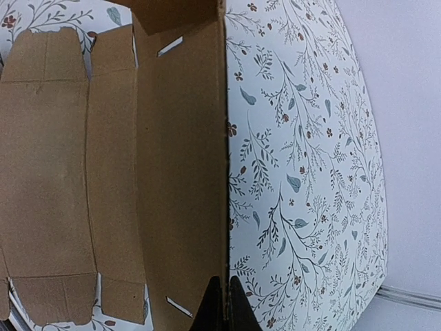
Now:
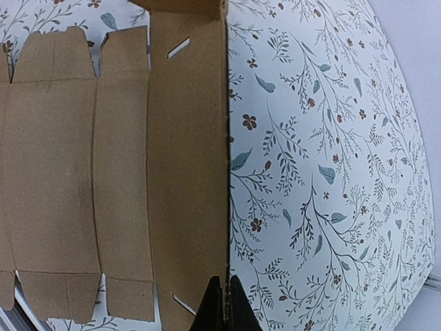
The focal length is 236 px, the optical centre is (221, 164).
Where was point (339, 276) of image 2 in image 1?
[299, 277]
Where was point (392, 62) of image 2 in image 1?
[361, 88]
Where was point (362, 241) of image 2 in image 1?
[320, 246]
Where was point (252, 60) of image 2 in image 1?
[239, 73]
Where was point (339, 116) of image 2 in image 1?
[308, 132]
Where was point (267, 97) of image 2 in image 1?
[248, 109]
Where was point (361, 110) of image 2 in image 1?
[328, 129]
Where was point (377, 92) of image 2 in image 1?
[345, 114]
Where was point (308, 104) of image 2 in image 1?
[282, 119]
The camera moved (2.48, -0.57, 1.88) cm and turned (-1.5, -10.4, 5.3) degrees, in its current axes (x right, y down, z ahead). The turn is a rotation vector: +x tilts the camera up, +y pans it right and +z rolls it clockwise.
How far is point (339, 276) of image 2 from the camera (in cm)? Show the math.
Match in image 1: (299, 277)
Lens distortion: too large to triangulate
Estimated depth ≈ 27.4 cm
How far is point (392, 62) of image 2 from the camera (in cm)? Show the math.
Match in image 1: (361, 88)
Lens distortion: too large to triangulate
Estimated depth ≈ 36.9 cm
